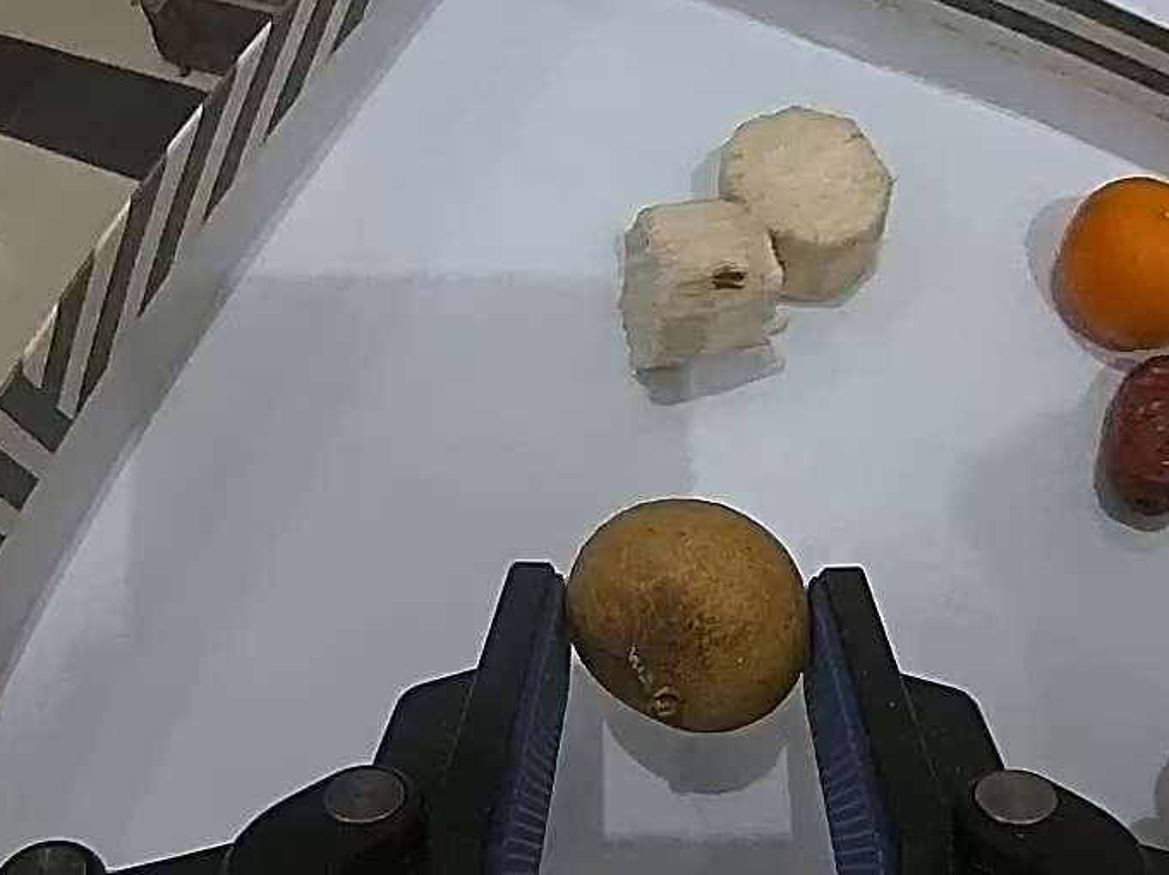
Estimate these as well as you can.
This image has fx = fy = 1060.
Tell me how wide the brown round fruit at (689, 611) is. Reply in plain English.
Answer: Roughly 26 millimeters.
